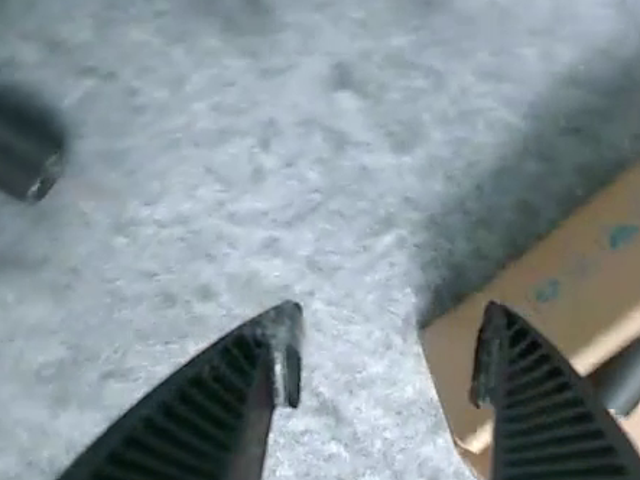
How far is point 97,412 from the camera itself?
199 mm

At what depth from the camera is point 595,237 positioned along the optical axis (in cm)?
16.7

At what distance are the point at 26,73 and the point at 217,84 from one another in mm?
47

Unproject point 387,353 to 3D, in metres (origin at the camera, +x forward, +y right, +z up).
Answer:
(0.197, 0.020, -0.034)

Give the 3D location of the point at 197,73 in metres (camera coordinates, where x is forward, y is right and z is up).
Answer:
(0.167, -0.031, 0.043)

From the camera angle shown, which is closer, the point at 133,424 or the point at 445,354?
the point at 133,424

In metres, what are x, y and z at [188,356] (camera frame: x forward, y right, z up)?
(0.194, -0.038, -0.034)

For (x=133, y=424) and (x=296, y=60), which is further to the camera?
(x=296, y=60)

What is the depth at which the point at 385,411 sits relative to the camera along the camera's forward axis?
0.669 feet

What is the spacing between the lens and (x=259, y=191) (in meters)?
0.178

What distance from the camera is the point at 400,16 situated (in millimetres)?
164

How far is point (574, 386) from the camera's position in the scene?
10.0 cm

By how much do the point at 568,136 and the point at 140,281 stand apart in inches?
4.95

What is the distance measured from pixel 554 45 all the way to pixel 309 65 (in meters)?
0.065

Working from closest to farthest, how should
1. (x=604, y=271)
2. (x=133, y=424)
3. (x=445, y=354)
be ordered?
(x=133, y=424) < (x=604, y=271) < (x=445, y=354)

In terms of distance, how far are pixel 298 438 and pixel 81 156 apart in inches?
4.13

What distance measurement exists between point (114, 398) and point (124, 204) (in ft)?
0.196

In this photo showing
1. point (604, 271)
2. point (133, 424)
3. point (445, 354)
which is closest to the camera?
point (133, 424)

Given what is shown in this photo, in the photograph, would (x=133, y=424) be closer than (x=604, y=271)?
Yes

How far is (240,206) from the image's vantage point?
0.179 meters

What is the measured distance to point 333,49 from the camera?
6.55 inches

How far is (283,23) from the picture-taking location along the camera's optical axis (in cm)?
16.4

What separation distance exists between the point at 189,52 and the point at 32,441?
0.124 meters
